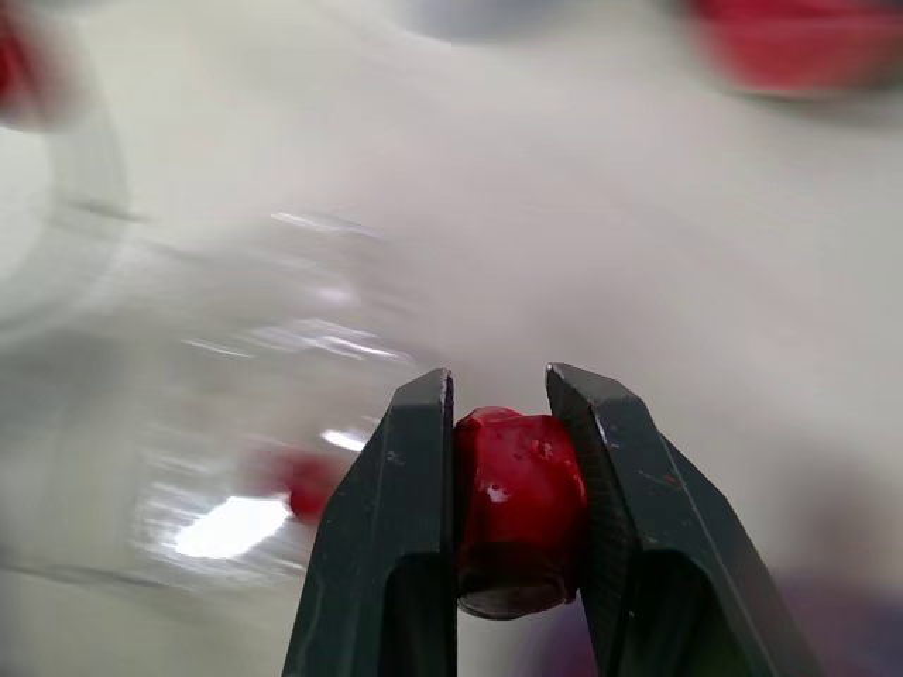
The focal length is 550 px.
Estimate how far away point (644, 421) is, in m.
0.07
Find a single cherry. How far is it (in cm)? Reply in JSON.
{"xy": [519, 509], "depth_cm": 7.0}
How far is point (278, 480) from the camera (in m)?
0.27
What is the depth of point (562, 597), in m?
0.07
